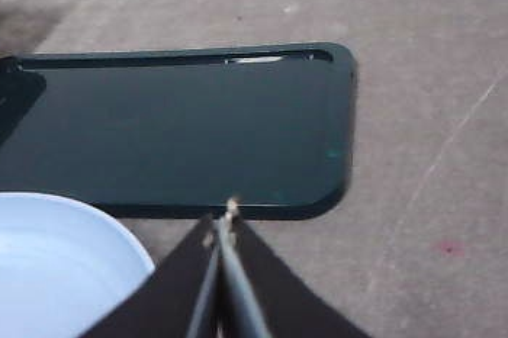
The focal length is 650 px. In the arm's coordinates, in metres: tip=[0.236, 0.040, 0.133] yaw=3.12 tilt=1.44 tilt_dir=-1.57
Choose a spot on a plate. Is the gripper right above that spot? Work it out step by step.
Plate: at (3, 273)
Going straight down, the gripper lands: below the image
Gap right in the image ≈ -0.119 m
Gap up in the image ≈ 0.141 m
Image right, in the arm's axes = (cos(yaw), sin(yaw)) = (cos(3.12), sin(3.12)) = (-1.000, 0.022)
Image up, in the arm's axes = (-sin(yaw), cos(yaw)) = (-0.022, -1.000)
Move = gap right × image right + gap up × image up = -0.119 × (-1.000, 0.022) + 0.141 × (-0.022, -1.000) = (0.116, -0.144) m
Target = tip + move = (0.236, 0.040) + (0.116, -0.144) = (0.352, -0.104) m
Distance to move = √(0.116² + (-0.144)²) = 0.185 m
Lined up (within 0.02 m)? 0.185 ≥ 0.02, so no
